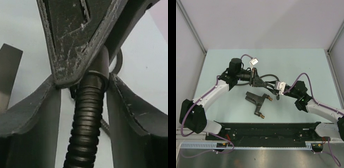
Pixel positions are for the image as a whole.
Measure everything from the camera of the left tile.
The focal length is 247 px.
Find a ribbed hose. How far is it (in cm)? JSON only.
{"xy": [87, 137], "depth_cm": 10.7}
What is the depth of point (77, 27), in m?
0.131
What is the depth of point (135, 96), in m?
0.104
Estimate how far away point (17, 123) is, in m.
0.076
